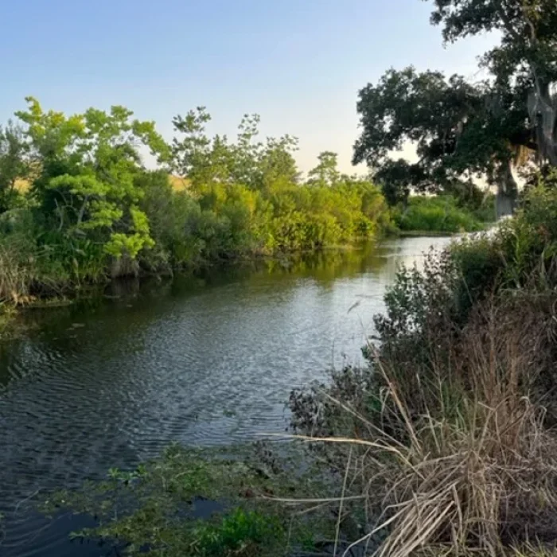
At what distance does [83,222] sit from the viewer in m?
23.4

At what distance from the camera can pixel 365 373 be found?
8.11 meters

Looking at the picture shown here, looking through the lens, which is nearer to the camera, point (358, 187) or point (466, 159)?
point (466, 159)

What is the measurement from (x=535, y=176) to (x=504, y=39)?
12.4ft

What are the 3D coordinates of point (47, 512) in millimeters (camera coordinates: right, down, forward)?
(-2600, 2636, 6605)

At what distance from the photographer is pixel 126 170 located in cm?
2470

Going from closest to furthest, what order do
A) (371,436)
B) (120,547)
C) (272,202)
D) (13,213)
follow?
1. (371,436)
2. (120,547)
3. (13,213)
4. (272,202)

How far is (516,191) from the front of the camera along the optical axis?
40.3 feet

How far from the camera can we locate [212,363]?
13250 millimetres

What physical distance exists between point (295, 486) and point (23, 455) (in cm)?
399

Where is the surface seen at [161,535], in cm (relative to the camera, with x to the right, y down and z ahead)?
(-119, 262, 597)

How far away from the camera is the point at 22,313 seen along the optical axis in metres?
18.7

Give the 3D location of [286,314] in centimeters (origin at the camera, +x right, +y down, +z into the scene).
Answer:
(27, 118, 1916)

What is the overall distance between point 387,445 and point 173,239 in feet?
91.6

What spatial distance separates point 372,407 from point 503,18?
10108 millimetres

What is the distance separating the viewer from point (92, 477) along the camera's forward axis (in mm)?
7523

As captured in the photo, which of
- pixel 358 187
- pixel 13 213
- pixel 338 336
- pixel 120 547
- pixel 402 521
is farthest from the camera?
pixel 358 187

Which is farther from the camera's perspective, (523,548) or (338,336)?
(338,336)

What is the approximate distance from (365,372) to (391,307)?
1128 millimetres

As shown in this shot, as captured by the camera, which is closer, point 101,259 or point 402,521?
point 402,521

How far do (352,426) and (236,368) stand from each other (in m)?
7.74

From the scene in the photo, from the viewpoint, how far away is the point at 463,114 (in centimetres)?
1313

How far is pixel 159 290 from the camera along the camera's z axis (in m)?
24.6
